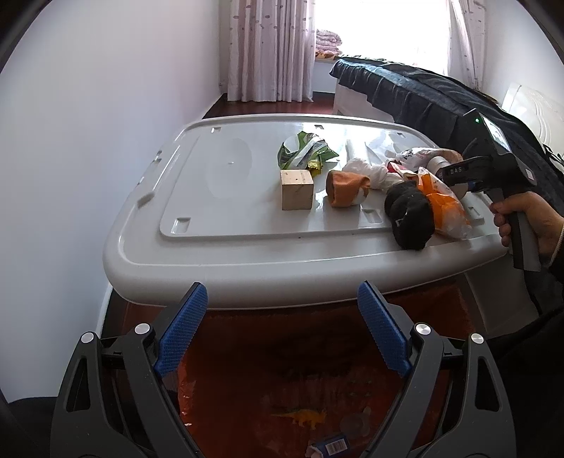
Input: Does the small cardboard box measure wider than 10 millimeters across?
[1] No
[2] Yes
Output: [2] Yes
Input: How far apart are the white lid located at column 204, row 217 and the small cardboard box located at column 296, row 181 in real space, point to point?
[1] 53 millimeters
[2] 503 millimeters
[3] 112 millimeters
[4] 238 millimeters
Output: [3] 112 millimeters
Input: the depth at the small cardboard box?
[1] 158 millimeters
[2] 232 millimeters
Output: [2] 232 millimeters
